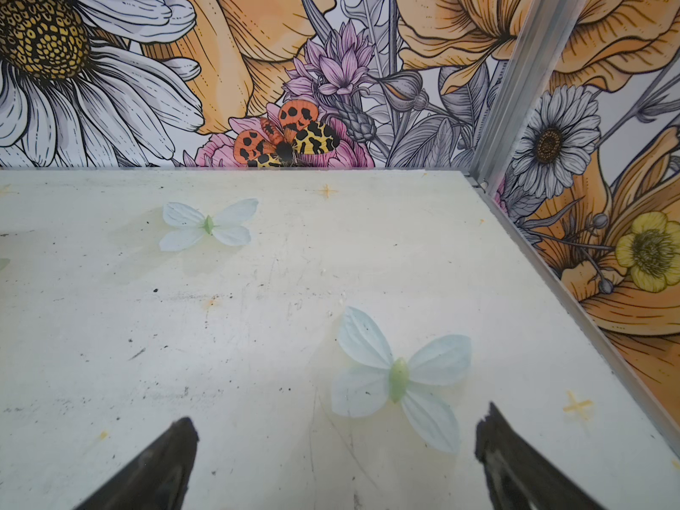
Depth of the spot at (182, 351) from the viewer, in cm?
20.5 centimeters
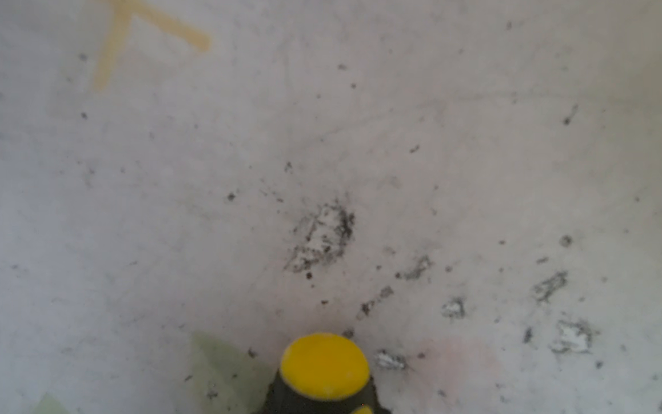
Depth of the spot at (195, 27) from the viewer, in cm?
7.9 centimeters
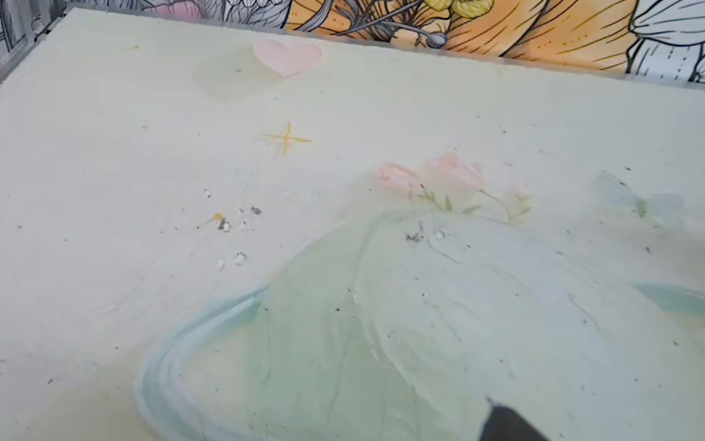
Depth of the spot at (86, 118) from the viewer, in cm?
31.8 centimeters
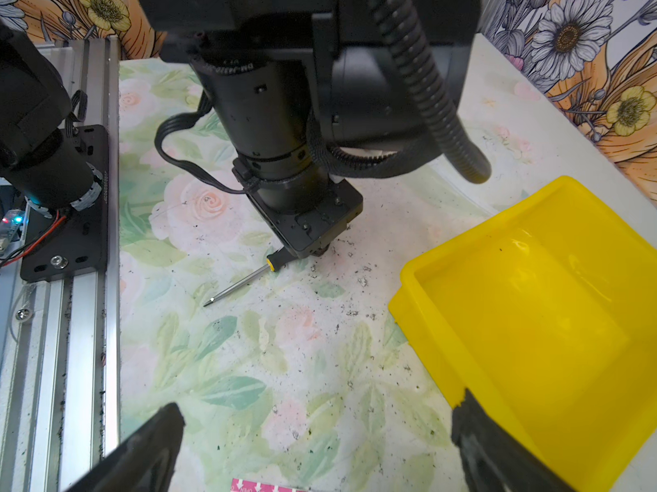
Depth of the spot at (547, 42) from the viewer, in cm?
55.3 centimeters
